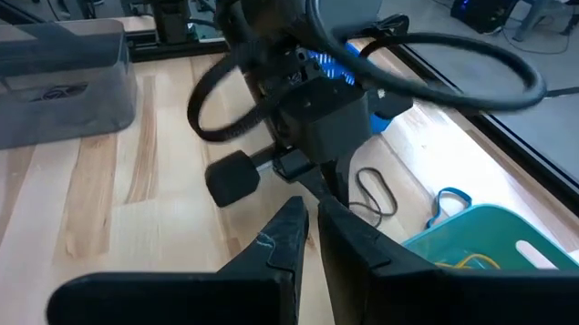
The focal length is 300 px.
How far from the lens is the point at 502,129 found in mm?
370

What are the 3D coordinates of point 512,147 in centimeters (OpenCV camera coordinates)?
(27.0, -1.9, 35.7)

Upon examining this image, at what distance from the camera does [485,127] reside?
1.263 feet

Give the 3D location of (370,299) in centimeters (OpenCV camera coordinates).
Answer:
(1.7, 2.8, 6.0)

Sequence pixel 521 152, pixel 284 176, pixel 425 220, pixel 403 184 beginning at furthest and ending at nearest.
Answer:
1. pixel 521 152
2. pixel 403 184
3. pixel 425 220
4. pixel 284 176

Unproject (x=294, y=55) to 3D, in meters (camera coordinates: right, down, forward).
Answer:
(0.003, -0.078, 0.215)

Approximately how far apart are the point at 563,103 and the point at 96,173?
2642 millimetres

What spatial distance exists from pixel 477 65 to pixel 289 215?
2.71 meters

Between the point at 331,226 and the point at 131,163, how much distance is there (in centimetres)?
30.2

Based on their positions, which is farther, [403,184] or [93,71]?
[93,71]

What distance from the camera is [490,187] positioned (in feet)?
1.07

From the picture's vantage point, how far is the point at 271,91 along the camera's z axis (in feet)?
0.71

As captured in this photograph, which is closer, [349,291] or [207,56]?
[349,291]

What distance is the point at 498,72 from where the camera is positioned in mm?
2205

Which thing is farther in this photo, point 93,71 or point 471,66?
point 471,66

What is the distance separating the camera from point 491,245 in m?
0.25

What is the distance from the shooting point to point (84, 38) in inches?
16.07

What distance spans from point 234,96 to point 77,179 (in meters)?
0.21

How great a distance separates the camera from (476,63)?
2280 mm

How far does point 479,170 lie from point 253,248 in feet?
1.17

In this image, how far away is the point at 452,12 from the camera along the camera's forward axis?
288.2cm

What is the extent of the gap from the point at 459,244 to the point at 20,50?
1.898 feet

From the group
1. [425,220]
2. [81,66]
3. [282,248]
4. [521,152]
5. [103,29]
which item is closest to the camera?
[282,248]
